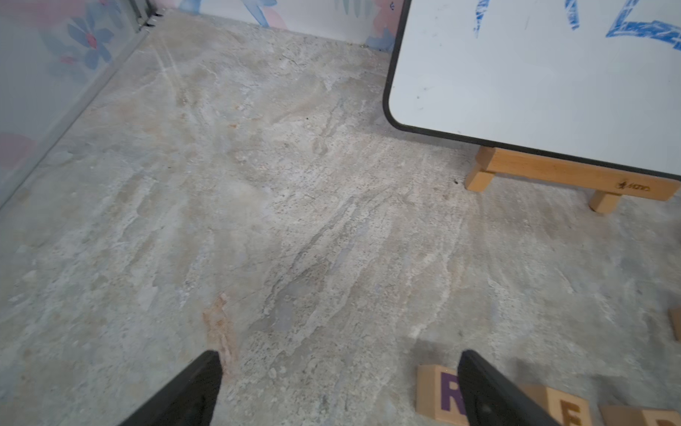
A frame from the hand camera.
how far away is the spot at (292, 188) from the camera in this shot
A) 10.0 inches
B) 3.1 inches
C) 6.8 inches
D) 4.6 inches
A
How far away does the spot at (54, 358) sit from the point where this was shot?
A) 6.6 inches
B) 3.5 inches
A
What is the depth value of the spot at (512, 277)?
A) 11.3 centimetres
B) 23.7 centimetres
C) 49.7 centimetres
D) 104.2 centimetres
B
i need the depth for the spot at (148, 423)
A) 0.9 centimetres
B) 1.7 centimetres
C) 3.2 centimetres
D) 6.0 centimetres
D
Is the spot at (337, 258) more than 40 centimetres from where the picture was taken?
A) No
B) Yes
A
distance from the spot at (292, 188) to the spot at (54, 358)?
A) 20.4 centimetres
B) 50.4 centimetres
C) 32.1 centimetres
A
